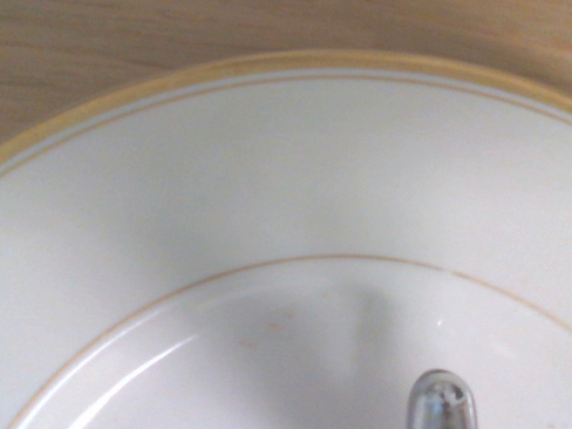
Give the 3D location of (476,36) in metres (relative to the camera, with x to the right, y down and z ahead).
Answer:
(0.044, -0.041, 0.164)

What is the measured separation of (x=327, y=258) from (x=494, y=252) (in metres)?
0.037

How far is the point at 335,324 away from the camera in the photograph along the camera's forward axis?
15.9cm

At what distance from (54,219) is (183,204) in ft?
0.087

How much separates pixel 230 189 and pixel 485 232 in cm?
5.7

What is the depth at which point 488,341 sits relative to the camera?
0.529 feet

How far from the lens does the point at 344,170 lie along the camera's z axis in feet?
0.508

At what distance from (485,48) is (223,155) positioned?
0.066 m

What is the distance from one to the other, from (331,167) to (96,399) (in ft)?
0.235

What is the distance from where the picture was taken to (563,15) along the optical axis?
0.165 meters

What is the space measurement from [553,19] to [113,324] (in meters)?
0.122

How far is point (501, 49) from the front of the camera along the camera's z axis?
0.164m

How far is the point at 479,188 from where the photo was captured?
15.6 centimetres

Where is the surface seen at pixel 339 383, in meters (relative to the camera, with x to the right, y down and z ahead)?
(0.012, 0.038, 0.159)

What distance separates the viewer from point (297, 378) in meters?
0.158

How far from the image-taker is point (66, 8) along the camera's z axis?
15.9 centimetres

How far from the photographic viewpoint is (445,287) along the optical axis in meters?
0.161

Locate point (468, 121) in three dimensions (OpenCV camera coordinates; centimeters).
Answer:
(3.9, -2.0, 15.3)
